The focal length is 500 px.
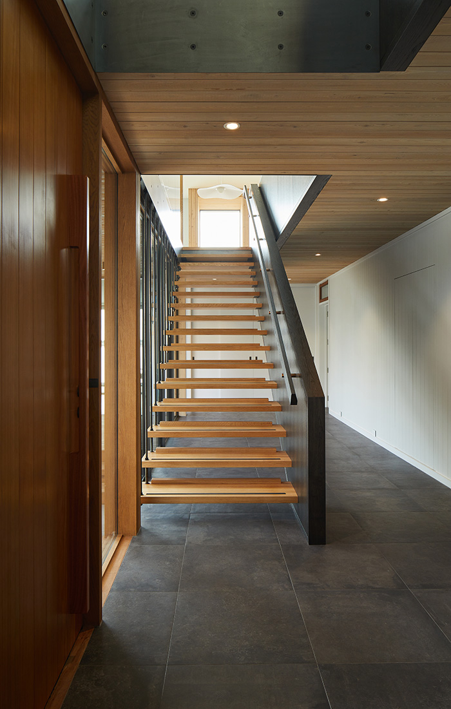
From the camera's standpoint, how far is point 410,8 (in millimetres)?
1852

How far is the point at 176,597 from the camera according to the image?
8.23 feet

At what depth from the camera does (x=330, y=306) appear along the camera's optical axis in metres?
9.01

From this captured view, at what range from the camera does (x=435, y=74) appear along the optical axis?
220cm

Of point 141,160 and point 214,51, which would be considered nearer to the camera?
point 214,51

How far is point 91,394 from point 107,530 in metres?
1.35

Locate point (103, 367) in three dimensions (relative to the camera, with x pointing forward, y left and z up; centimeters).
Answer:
(320, 78, -8)

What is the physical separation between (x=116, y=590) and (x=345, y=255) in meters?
5.52

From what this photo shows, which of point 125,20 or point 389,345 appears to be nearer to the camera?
point 125,20

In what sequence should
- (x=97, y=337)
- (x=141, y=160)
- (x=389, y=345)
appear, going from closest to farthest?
(x=97, y=337) < (x=141, y=160) < (x=389, y=345)

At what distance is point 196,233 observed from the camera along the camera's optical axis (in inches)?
419

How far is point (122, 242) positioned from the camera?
3.24 metres

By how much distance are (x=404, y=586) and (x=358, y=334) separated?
5014 millimetres

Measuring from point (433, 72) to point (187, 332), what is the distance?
11.5 feet

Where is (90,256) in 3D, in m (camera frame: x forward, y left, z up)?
(2.19, 0.59, 0.43)

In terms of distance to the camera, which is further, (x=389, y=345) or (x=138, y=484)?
(x=389, y=345)

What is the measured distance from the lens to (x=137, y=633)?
2191 mm

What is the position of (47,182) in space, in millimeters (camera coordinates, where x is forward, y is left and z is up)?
(1765, 628, 610)

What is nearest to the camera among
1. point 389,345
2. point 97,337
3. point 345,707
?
point 345,707

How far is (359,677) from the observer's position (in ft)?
6.23

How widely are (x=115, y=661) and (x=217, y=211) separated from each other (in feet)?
31.7

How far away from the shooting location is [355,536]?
3.33 meters

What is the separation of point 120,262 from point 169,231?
10.1ft
